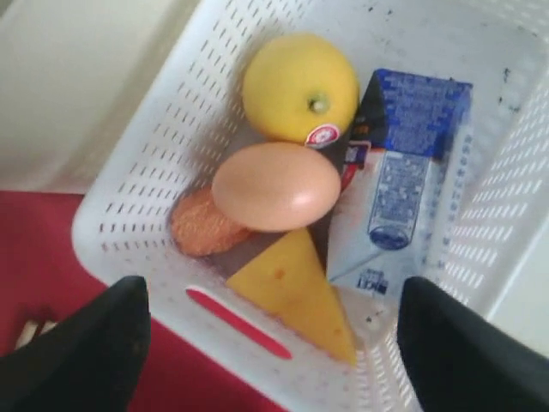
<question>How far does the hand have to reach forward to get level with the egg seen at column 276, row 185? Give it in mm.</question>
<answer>68</answer>
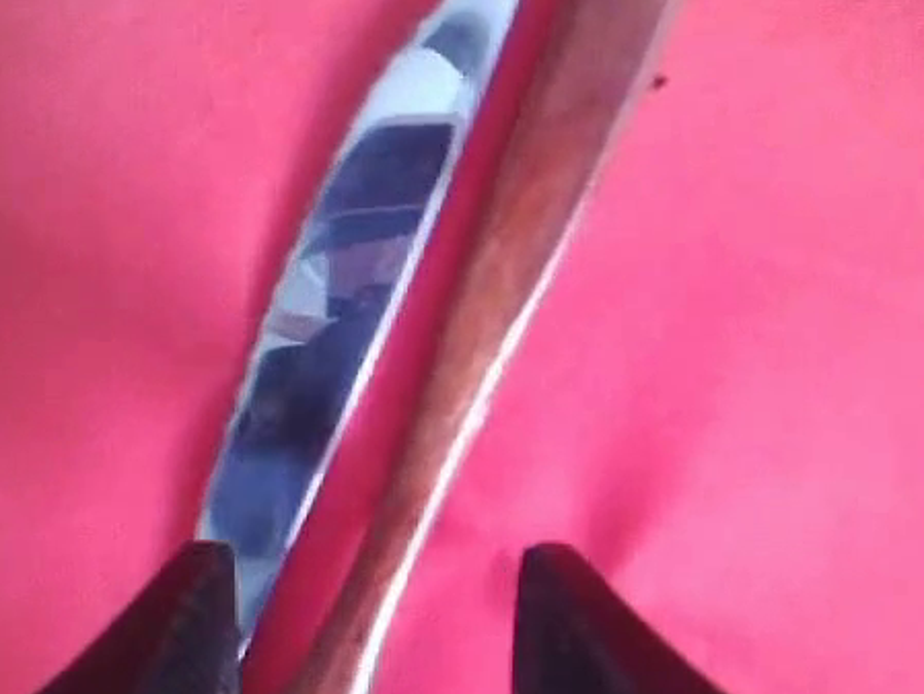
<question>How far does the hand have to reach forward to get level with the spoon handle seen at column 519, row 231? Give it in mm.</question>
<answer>34</answer>
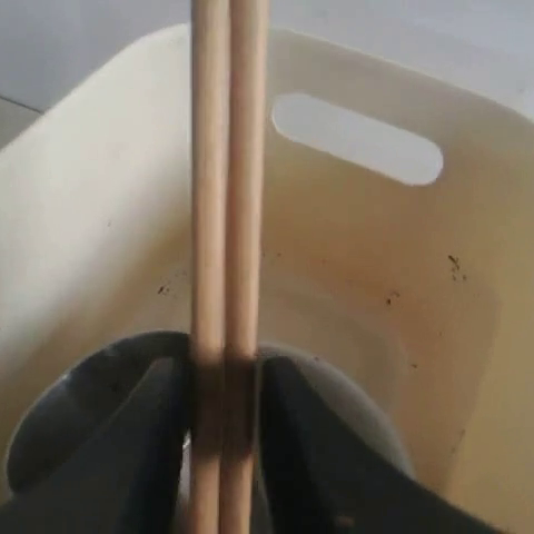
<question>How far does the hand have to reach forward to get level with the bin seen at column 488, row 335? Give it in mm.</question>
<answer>86</answer>
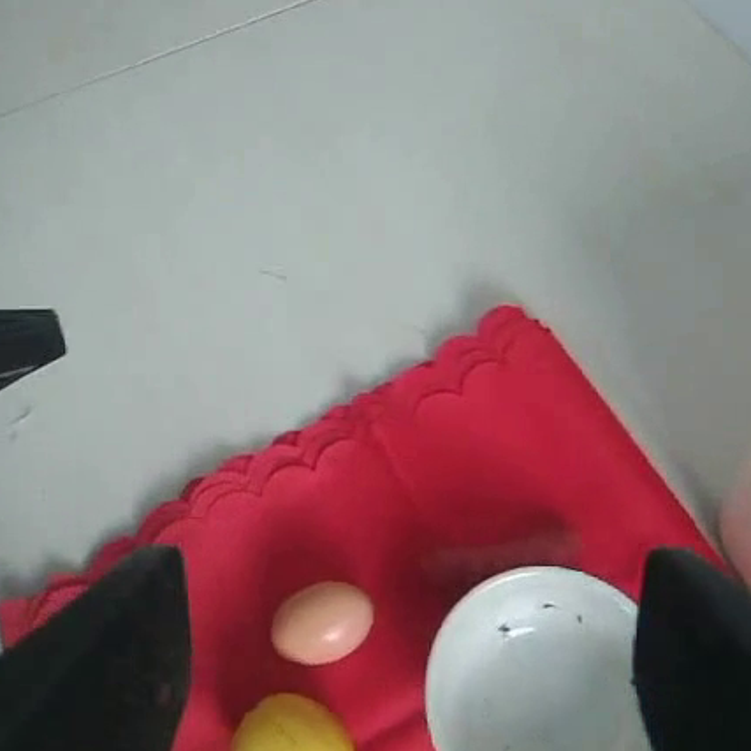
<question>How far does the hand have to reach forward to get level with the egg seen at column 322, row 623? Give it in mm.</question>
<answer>295</answer>
